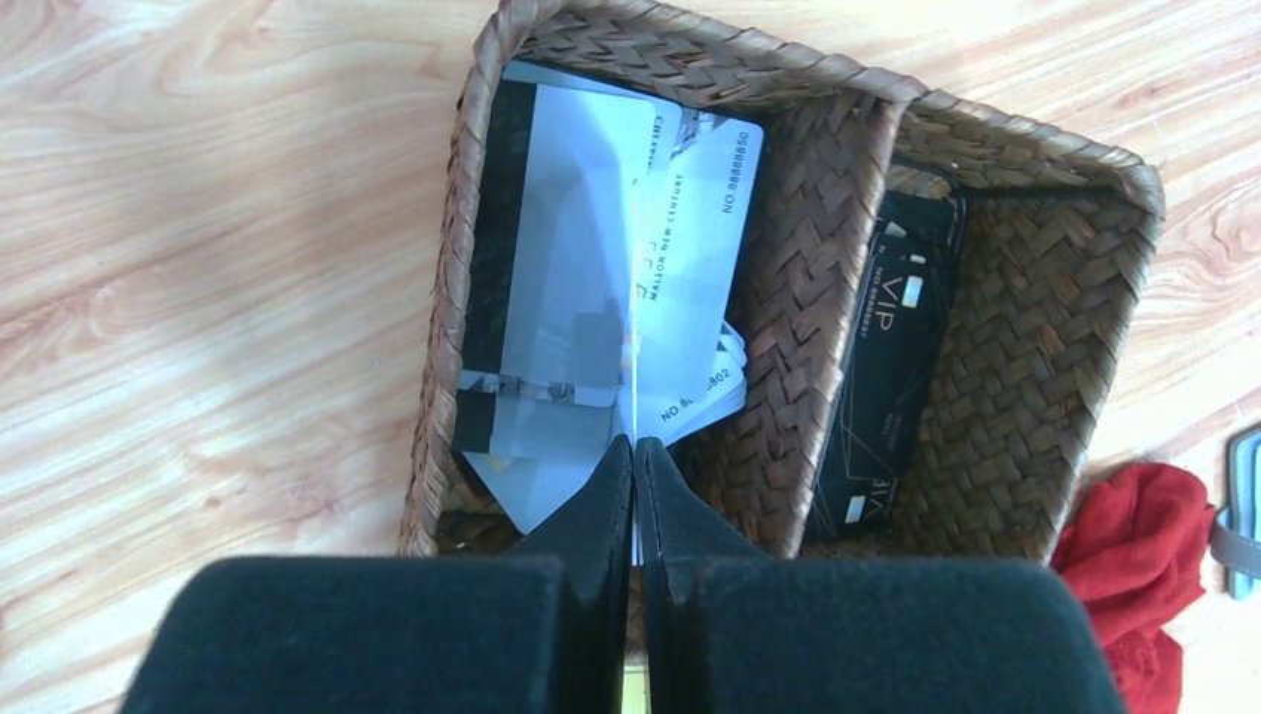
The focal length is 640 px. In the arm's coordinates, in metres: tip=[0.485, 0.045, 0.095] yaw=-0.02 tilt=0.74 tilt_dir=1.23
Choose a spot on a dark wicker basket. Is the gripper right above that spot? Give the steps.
Dark wicker basket: pixel (1062, 192)
Going straight down, the gripper lands at: (597, 396)
Gap right in the image ≈ 0.148 m
Gap up in the image ≈ 0.065 m
Image right, in the arm's axes = (cos(yaw), sin(yaw)) = (cos(-0.02), sin(-0.02)) = (1.000, -0.020)
Image up, in the arm's axes = (-sin(yaw), cos(yaw)) = (0.020, 1.000)
Move = gap right × image right + gap up × image up = 0.148 × (1.000, -0.020) + 0.065 × (0.020, 1.000) = (0.149, 0.062) m
Goal = tip + move = (0.485, 0.045) + (0.149, 0.062) = (0.634, 0.107) m
Distance to move = √(0.149² + 0.062²) = 0.161 m
Lined up (within 0.02 m)? 0.161 ≥ 0.02, so no
